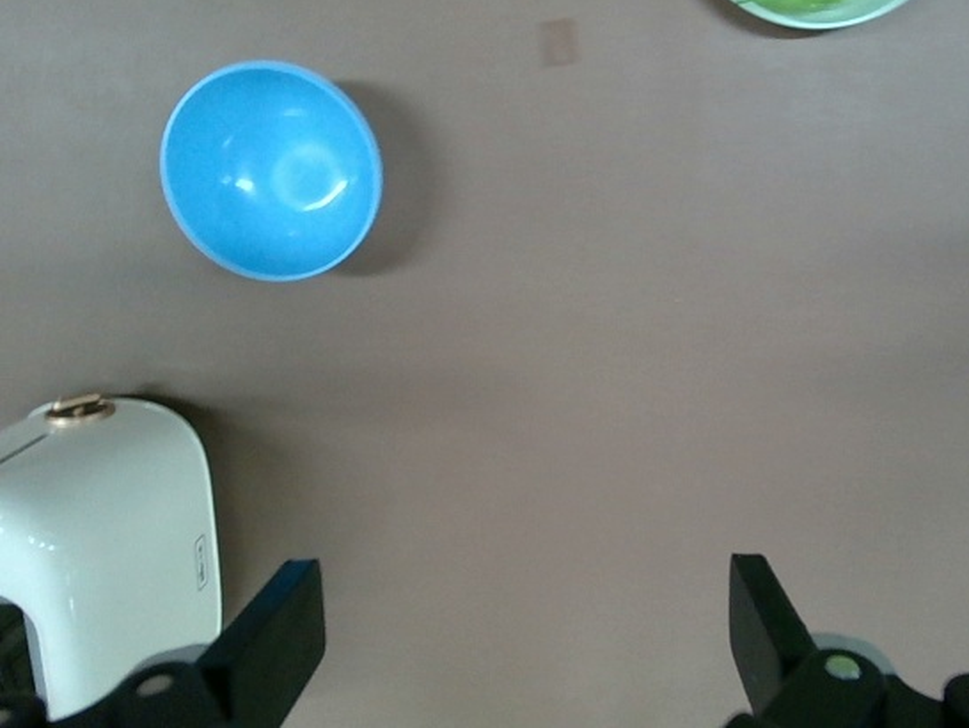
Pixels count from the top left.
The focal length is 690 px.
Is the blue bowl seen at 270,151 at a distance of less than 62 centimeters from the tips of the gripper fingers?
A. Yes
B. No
A
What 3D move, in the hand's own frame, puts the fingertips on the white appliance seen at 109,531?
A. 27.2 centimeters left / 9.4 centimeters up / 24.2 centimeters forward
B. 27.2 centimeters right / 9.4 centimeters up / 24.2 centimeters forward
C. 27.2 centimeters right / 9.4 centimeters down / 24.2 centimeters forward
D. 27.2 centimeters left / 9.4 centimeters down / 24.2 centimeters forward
D
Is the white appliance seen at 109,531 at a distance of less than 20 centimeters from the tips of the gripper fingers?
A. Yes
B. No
B
